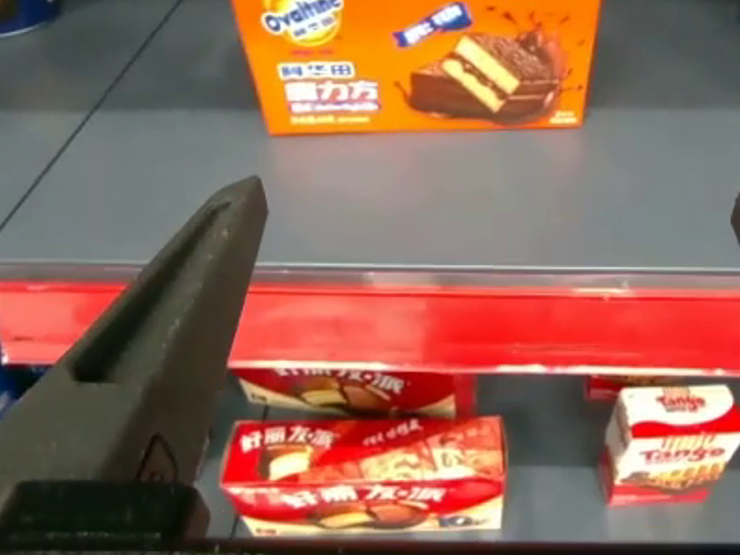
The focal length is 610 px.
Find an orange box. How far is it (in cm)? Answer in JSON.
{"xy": [419, 23], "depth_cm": 28.4}
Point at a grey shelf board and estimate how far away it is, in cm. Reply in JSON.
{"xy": [602, 197], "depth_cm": 28.8}
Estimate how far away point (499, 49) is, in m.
0.293
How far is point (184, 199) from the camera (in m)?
0.297
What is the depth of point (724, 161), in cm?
30.5
